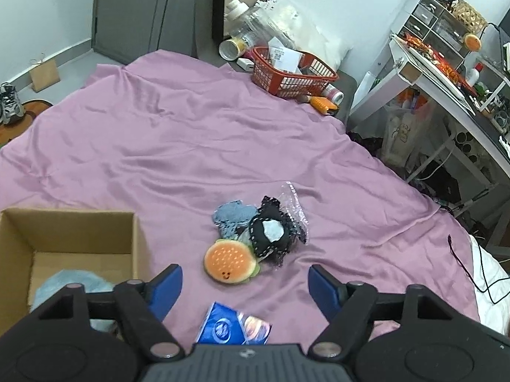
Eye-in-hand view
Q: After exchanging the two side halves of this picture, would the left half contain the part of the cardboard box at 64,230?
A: no
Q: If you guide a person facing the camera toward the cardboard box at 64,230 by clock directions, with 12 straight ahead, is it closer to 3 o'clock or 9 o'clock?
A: 3 o'clock
